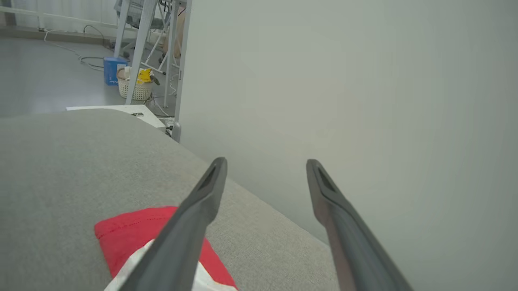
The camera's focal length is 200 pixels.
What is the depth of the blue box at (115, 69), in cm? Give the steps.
True size ≈ 21.0 cm
Edges: (115, 57), (115, 85)
Size in pixels = 85 - 57 = 28 px
Distance from the camera = focal length · true size / size in pixels = 200 · 21.0 / 28 = 150.0 cm
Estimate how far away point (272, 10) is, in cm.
48.6
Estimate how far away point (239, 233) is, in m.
0.32
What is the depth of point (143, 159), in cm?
40.2
